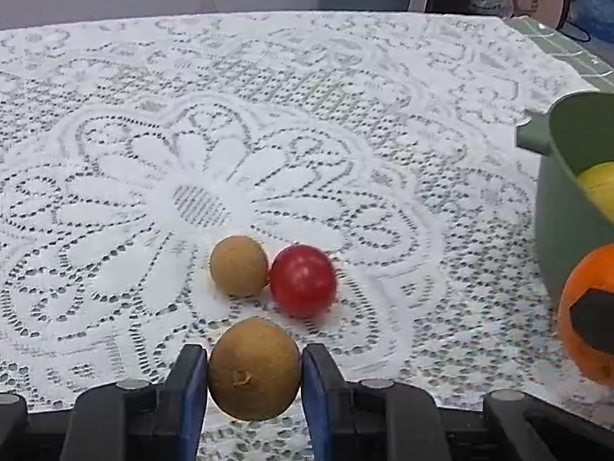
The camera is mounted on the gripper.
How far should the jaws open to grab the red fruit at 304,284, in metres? Probably around 0.028 m.
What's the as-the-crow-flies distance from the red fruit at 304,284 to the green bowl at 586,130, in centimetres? 19.2 cm or so.
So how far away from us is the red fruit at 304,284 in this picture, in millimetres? The depth is 252 mm.
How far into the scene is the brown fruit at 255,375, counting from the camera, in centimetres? The depth is 14.3 cm.
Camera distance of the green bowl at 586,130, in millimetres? That's 305 mm.
